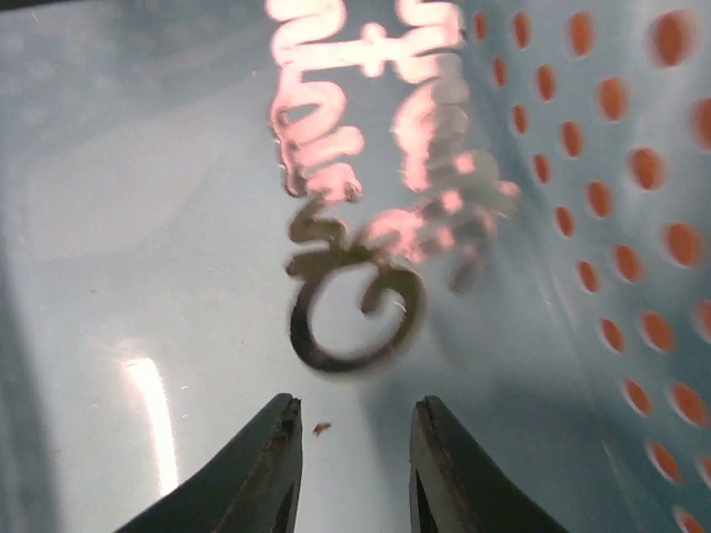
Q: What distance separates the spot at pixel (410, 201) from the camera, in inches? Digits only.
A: 5.2
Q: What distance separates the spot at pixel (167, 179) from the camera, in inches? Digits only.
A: 5.4
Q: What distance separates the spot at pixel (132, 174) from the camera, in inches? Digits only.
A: 5.5
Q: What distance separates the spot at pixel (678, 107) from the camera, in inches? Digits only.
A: 2.7
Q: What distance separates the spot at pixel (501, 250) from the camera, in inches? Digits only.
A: 5.0
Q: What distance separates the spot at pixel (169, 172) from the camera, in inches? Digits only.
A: 5.5
